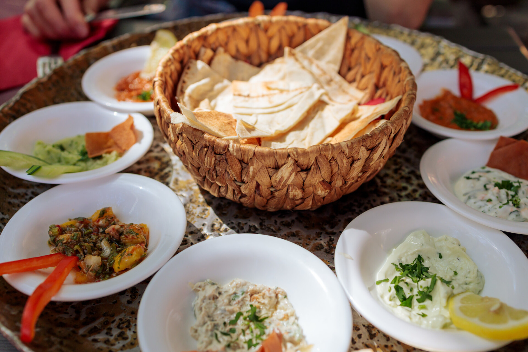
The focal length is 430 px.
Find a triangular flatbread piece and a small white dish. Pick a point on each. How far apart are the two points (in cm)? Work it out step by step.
Triangular flatbread piece: pixel (362, 120), depth ≈ 36.5 cm
Small white dish: pixel (112, 75), depth ≈ 52.9 cm
Offset in the image plane ≈ 28.1 cm
Depth offset = 52.9 − 36.5 = 16.4 cm
Distance = √(offset in the image plane² + depth offset²) = √(28.1² + 16.4²) = 32.5 cm
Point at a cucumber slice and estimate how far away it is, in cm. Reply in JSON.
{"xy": [52, 170], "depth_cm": 36.5}
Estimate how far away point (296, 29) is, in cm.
48.2
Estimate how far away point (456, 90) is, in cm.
50.7
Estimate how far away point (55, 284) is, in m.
0.289
